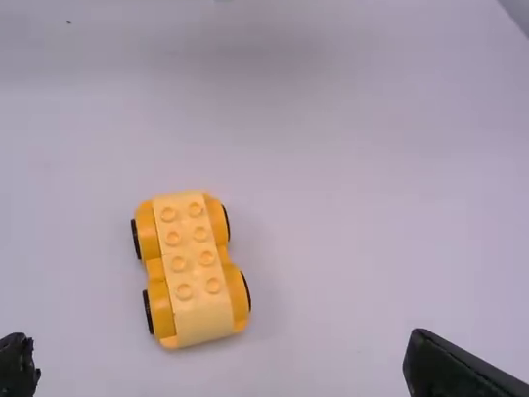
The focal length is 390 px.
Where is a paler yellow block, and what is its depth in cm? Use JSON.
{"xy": [198, 298], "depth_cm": 20.5}
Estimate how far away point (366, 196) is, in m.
0.294
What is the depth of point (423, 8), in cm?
42.4
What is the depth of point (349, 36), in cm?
38.5
